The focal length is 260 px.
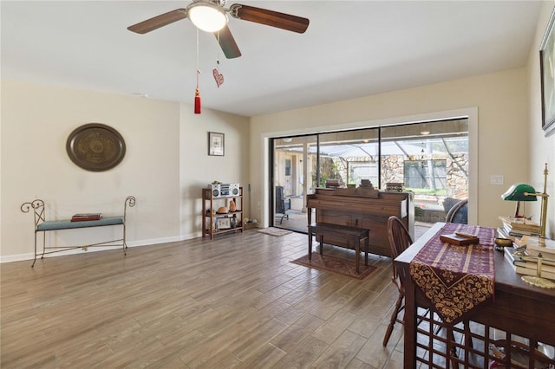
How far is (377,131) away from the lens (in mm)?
4367

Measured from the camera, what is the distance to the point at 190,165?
200 inches

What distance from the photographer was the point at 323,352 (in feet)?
6.02

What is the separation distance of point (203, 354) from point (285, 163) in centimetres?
452

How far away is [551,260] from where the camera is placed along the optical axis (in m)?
1.17

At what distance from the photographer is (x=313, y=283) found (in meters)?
2.96

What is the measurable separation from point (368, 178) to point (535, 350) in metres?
3.50

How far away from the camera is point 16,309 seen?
7.90 feet

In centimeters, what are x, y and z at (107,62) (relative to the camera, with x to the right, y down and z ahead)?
(-202, -145, 304)

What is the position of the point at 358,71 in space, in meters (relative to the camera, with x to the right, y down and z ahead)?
(1.03, -1.44, 3.25)

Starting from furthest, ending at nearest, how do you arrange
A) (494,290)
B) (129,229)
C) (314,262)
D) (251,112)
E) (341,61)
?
(251,112)
(129,229)
(314,262)
(341,61)
(494,290)

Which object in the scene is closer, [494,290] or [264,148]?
[494,290]

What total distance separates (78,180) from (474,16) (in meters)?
5.35

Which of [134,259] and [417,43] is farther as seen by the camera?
[134,259]

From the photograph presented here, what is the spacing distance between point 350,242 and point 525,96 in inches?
113

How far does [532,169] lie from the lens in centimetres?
267

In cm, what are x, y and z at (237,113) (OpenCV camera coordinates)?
(-90, -159, 569)

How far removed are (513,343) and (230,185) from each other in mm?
4572

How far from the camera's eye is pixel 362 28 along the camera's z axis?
2281 mm

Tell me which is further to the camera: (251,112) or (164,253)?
(251,112)

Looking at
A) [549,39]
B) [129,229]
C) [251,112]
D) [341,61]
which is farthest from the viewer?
[251,112]

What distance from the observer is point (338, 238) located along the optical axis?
4262 mm

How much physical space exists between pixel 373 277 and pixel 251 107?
3.81 meters
